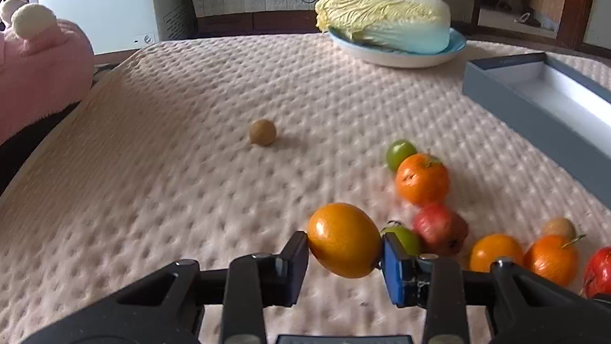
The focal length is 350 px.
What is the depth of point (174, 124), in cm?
32.4
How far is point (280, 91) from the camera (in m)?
0.383
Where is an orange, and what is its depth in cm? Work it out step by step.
Pixel: (344, 239)
Edges: (310, 217), (377, 260)
Apparent size = √((377 − 310)² + (260 − 217)²) = 80 px
True size ≈ 3.4 cm
Distance = focal length × true size / apparent size = 350 × 3.4 / 80 = 14.9 cm
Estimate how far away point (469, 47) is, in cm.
53.1
